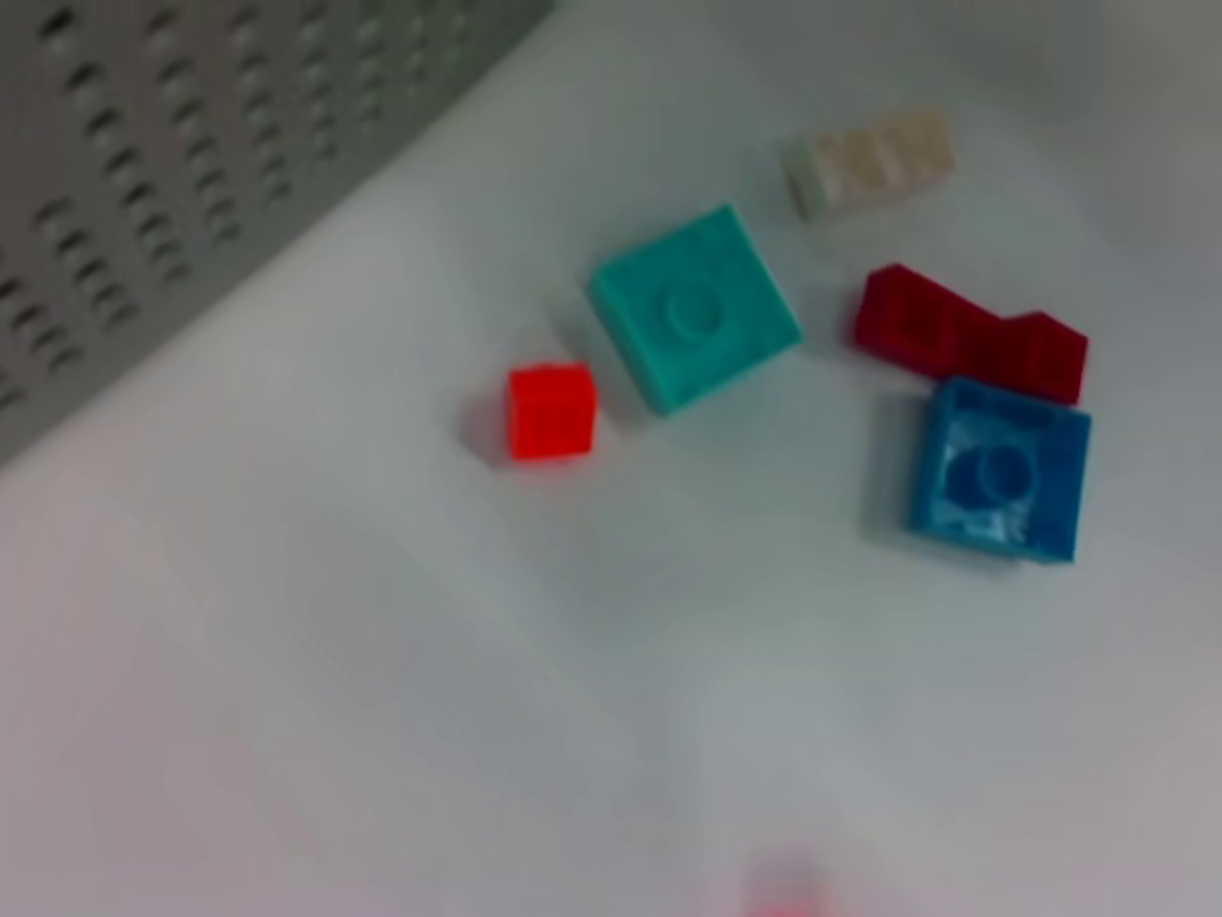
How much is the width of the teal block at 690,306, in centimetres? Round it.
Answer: 3 cm
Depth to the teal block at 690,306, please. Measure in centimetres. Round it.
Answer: 23 cm
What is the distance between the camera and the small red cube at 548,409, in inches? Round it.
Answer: 9 in
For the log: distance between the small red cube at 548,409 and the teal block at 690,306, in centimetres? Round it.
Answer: 4 cm
